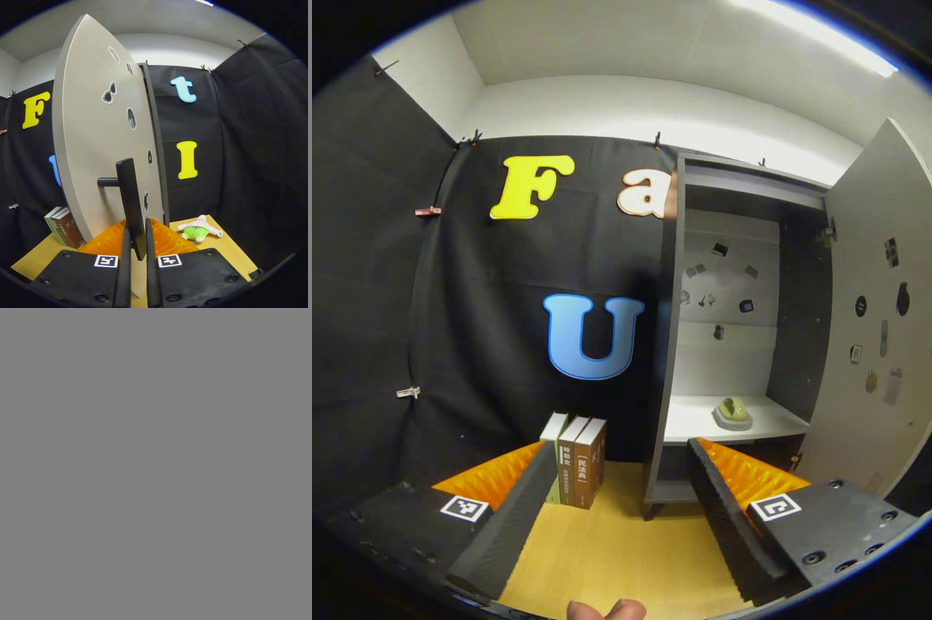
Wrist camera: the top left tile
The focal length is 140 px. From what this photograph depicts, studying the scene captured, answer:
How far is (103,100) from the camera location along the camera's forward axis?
0.17m

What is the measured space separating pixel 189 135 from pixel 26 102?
127.2 cm

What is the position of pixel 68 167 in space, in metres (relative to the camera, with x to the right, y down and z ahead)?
(-0.073, 0.013, 0.101)

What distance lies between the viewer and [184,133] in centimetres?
104.7

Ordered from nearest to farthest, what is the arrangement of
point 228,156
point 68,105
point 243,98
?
point 68,105 → point 243,98 → point 228,156

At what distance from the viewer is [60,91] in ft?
0.31

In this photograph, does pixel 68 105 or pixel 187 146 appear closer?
pixel 68 105

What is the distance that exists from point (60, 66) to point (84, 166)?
0.424ft

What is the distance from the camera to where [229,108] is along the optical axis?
0.96 metres

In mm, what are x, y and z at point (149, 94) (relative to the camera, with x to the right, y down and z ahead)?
(-10, -234, 432)

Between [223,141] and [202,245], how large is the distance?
3.095 ft

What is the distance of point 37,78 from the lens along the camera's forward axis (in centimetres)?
62.0

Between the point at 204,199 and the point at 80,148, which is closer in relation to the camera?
the point at 80,148

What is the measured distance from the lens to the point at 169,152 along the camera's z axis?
3.353 ft

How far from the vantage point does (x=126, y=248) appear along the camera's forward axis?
0.08m

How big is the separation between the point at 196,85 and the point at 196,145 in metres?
0.63

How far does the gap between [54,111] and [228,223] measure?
4.588 ft

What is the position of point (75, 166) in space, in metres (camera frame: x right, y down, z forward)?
(-0.070, 0.013, 0.109)

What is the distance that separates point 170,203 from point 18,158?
1.20 m

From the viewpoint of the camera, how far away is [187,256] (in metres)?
0.06

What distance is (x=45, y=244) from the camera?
1.425 feet

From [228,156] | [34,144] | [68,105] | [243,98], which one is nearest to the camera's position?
[68,105]

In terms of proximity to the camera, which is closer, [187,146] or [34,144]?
[34,144]
